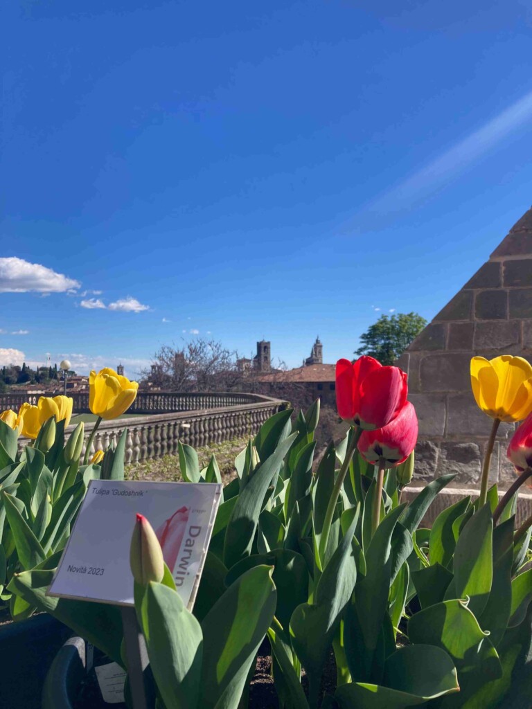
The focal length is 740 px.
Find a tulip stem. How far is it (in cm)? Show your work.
Pixel: (335, 493)
Endpoints: (321, 569), (357, 426)
Apparent size = √((357 - 321)² + (569 - 426)²) = 147 px
True size ≈ 14.6 cm
Depth = focal length · true size / apparent size = 740 · 14.6 / 147 = 73.5 cm
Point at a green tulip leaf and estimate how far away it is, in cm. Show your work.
Pixel: (324, 610)
Endpoints: (312, 695), (355, 519)
Apparent size = √((355 - 312)² + (695 - 519)²) = 181 px
True size ≈ 15.7 cm
Depth = focal length · true size / apparent size = 740 · 15.7 / 181 = 64.2 cm
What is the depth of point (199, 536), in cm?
61.0
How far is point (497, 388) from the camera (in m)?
0.780
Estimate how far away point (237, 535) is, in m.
0.733
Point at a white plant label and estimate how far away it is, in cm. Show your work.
Pixel: (115, 532)
Endpoints: (48, 589), (218, 501)
Apparent size = √((218 - 48)² + (589 - 501)²) = 191 px
True size ≈ 16.2 cm
Depth = focal length · true size / apparent size = 740 · 16.2 / 191 = 62.8 cm
